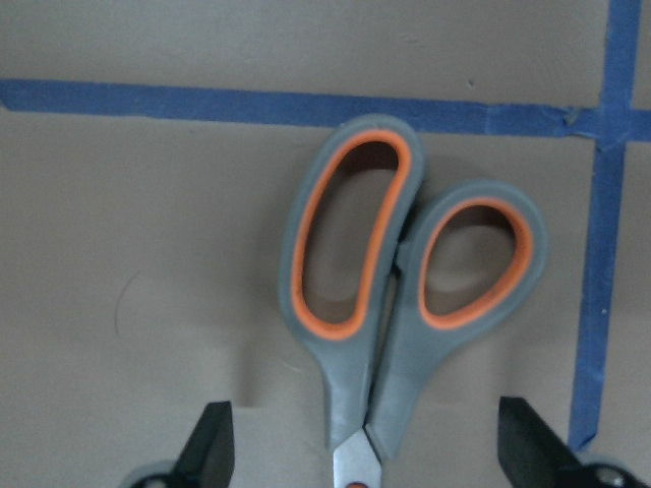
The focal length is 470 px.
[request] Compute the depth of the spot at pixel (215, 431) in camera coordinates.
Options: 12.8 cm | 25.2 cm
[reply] 12.8 cm
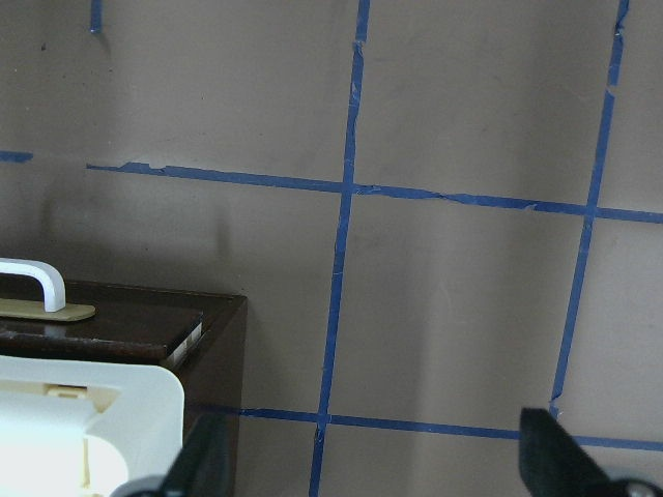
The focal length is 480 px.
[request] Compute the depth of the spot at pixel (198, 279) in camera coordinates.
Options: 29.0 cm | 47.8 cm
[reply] 47.8 cm
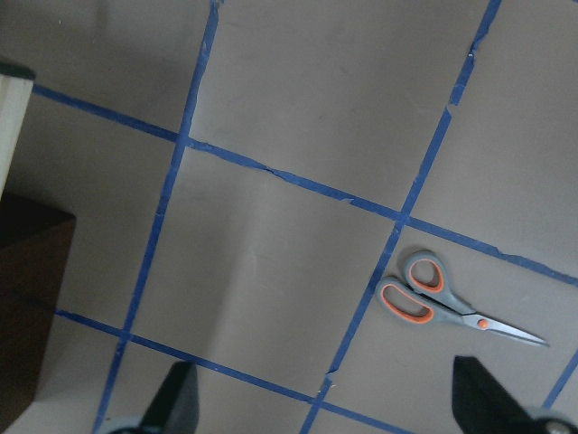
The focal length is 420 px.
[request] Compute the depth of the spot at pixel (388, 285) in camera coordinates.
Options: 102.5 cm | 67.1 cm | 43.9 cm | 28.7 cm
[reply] 43.9 cm
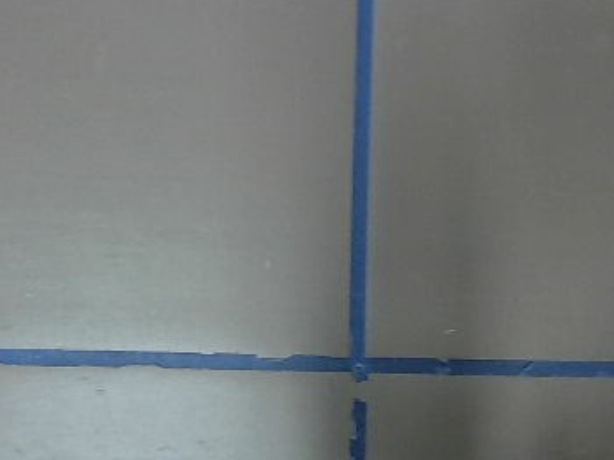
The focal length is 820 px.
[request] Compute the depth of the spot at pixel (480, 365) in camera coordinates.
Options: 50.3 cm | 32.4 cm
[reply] 50.3 cm
